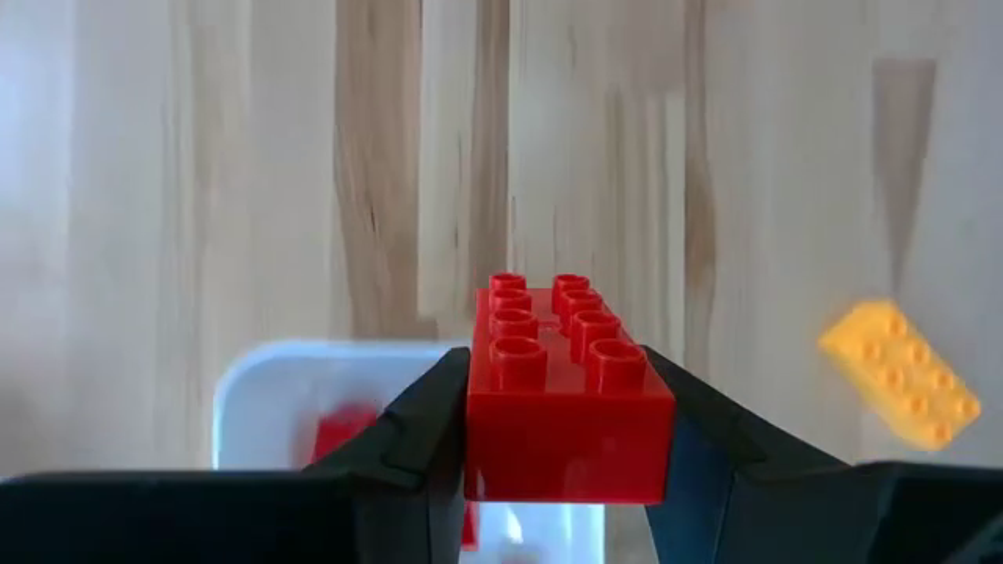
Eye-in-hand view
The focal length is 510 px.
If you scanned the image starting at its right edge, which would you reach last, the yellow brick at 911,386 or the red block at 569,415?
the red block
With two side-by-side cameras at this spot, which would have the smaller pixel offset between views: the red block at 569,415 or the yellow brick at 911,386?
the yellow brick
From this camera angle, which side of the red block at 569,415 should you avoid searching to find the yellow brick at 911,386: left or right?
left
